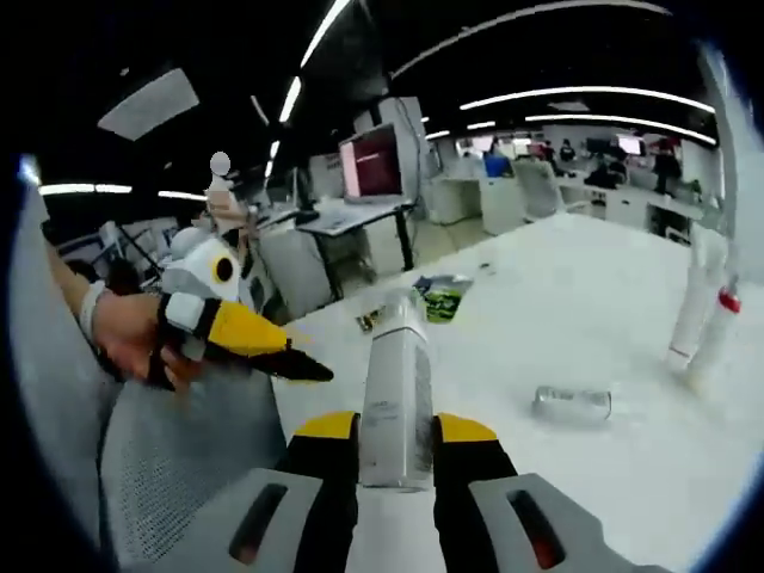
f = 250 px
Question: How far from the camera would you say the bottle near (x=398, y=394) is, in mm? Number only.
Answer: 100

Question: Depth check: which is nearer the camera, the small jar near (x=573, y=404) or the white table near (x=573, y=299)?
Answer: small jar

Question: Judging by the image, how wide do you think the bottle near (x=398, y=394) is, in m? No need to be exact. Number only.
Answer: 0.03

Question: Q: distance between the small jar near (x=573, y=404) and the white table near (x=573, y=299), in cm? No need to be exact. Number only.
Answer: 25

